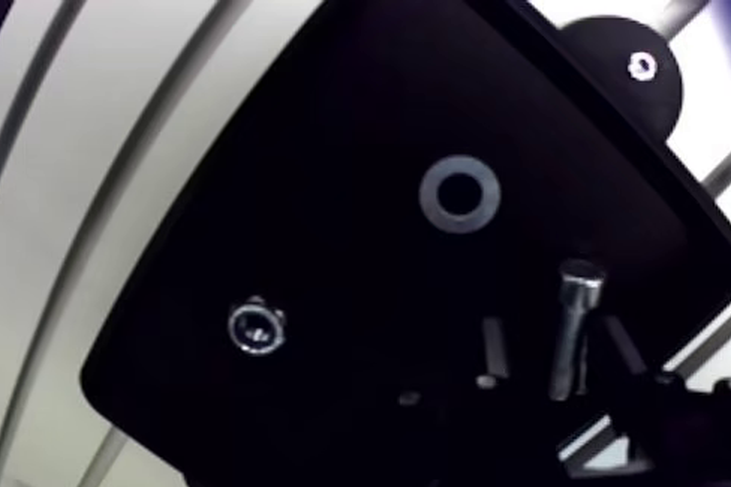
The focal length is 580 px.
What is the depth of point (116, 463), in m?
0.220
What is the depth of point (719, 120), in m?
0.163
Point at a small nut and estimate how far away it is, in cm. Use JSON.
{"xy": [253, 325], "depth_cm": 17.7}
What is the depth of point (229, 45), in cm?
15.1
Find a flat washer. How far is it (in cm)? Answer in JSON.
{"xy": [432, 195], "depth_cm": 16.5}
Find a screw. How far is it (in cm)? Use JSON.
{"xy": [637, 69], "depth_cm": 14.7}
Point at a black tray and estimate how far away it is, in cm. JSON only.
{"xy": [315, 195], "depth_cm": 16.4}
